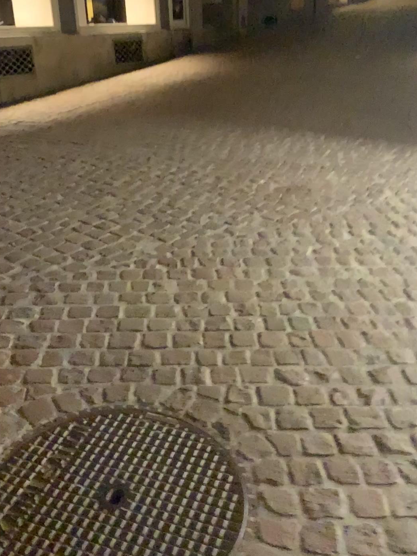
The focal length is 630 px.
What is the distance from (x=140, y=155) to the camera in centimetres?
438

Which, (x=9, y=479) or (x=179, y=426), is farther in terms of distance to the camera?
(x=179, y=426)

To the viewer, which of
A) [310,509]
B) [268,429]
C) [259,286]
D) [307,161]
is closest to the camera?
[310,509]

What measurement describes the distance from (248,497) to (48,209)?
7.33 feet

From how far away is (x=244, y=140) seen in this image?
4755mm

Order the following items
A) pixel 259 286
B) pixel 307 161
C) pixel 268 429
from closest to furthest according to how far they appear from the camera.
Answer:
pixel 268 429 → pixel 259 286 → pixel 307 161

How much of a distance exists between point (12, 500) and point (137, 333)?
2.71 feet

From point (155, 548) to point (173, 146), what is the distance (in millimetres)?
3456

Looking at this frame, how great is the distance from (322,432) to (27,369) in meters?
0.98

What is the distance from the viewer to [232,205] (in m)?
3.52

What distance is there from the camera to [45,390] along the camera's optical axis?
6.66ft

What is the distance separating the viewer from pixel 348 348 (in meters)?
2.29

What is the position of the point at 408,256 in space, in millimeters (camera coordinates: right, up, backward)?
(928, 101, -2979)

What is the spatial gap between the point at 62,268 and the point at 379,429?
59.7 inches

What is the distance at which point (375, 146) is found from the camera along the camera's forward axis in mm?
4669

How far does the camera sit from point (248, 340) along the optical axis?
2321 millimetres

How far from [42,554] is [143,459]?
393 mm

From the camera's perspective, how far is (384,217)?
342cm

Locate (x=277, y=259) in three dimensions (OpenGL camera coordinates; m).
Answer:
(0.32, 0.09, -2.91)

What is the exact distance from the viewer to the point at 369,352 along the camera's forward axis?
227cm

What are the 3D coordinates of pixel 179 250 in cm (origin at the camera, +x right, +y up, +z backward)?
(-14, 13, -297)

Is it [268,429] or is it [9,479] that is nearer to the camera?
[9,479]
